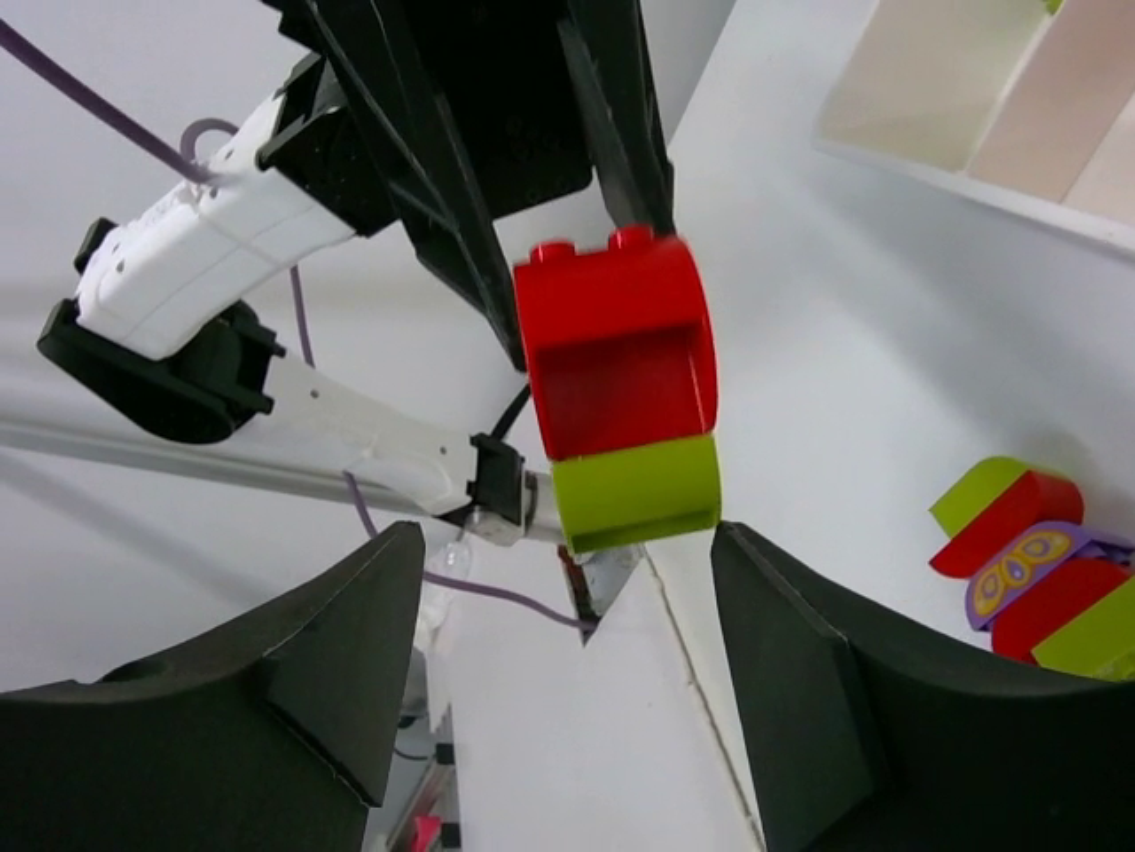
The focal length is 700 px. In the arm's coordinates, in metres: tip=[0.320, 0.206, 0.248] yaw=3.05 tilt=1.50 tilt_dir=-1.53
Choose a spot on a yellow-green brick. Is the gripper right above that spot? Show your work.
Yellow-green brick: pixel (635, 492)
Where the gripper would land: right of the picture
Offset right in the picture ≈ 0.031 m (as if seen from straight overhead; perspective puts the point's pixel left of the landing spot)
Offset up in the picture ≈ -0.004 m
Picture right, in the arm's axes = (cos(yaw), sin(yaw)) = (cos(3.05), sin(3.05)) = (-0.996, 0.091)
Picture up, in the arm's axes = (-sin(yaw), cos(yaw)) = (-0.091, -0.996)
Move = offset right * picture right + offset up * picture up = 0.031 * (-0.996, 0.091) + (-0.004) * (-0.091, -0.996) = (-0.031, 0.007) m
Goal = tip + move = (0.320, 0.206) + (-0.031, 0.007) = (0.289, 0.213) m
Length of the move = sqrt((-0.031)^2 + 0.007^2) = 0.032 m
Lined up (within 0.02 m)? 0.032 >= 0.02, so no
